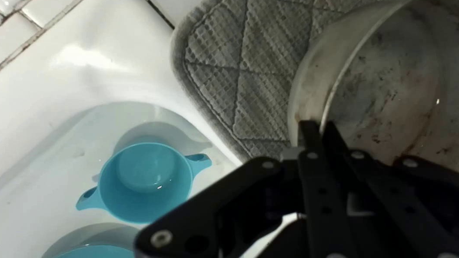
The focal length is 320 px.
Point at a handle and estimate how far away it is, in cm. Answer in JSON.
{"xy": [200, 161], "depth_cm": 37.0}
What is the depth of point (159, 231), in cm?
8.7
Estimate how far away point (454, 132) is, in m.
0.227
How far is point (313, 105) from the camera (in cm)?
16.8
